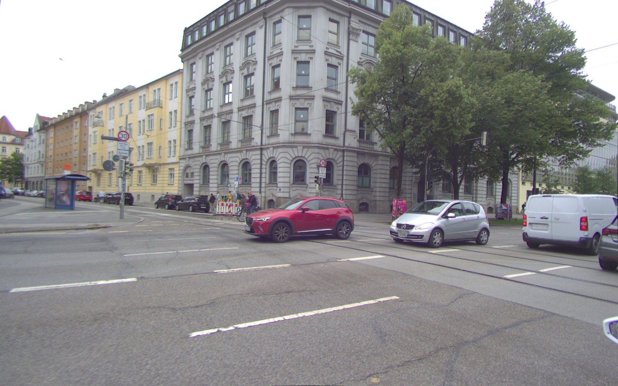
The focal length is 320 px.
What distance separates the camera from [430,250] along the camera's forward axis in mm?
8974

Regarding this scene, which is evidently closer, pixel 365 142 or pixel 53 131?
pixel 365 142

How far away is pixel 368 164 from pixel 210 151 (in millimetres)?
18157

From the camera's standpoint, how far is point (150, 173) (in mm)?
46748

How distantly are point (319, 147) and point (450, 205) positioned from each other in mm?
19375

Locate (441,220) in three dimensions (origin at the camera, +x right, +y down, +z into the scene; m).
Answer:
(4.27, 0.79, 10.44)

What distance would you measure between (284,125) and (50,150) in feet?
260

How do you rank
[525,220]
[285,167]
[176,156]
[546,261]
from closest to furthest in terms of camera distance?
[546,261] → [525,220] → [285,167] → [176,156]

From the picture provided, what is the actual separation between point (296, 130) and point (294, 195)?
18.9 ft

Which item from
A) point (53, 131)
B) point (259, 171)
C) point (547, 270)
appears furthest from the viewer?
point (53, 131)

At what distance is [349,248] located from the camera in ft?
28.8

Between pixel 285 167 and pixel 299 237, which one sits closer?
pixel 299 237

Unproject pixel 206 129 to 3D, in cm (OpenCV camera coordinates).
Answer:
(-1254, -761, 3788)

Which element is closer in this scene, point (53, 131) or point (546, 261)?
point (546, 261)

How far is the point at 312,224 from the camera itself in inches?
441

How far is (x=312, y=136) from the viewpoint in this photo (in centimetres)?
2900

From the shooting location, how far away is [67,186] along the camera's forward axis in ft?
77.8

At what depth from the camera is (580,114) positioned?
2382 cm

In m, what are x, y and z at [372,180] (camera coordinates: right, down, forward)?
(6.29, -1.48, 32.53)

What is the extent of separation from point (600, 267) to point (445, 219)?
13.4 feet

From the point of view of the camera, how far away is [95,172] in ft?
197

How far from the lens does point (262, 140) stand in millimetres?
30962

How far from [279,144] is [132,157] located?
109 ft
